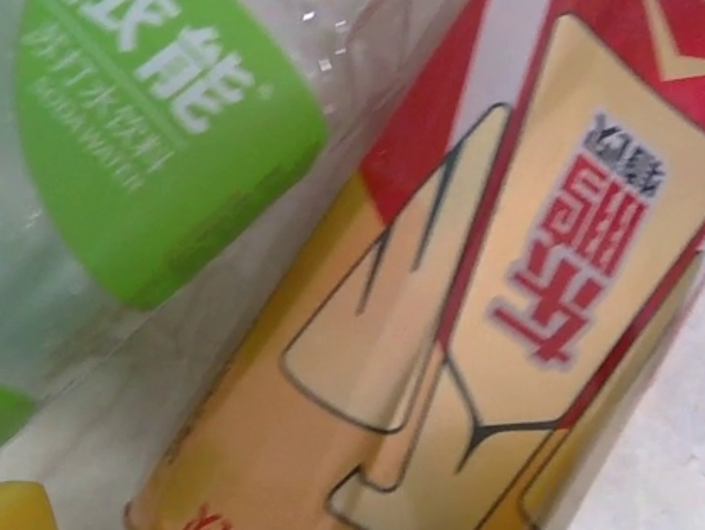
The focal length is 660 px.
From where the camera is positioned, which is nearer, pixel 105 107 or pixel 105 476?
pixel 105 107

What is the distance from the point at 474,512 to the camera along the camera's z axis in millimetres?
88

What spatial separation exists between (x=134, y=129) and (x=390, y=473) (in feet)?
0.186

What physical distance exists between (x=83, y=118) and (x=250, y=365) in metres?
0.041

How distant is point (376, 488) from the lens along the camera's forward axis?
0.086 meters

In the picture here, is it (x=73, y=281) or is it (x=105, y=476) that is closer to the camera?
(x=73, y=281)

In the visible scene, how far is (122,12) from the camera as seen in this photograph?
0.293 feet

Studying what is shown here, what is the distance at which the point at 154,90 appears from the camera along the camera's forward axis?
0.090m

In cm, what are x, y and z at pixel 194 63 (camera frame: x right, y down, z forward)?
(-2.1, -2.8, 9.1)

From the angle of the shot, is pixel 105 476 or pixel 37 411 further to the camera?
pixel 105 476

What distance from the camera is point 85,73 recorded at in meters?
0.088

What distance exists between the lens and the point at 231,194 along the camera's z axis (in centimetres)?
9.7

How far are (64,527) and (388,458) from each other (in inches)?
3.30

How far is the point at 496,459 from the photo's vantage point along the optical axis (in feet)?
0.294

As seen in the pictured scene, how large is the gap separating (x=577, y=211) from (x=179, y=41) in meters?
0.061

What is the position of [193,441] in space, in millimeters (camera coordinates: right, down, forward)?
(-23, 26, 98)

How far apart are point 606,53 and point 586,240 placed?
0.029 metres

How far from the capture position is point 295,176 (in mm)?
106

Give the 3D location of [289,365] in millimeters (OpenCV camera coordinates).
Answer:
(-9, 14, 95)

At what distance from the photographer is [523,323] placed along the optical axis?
0.301ft
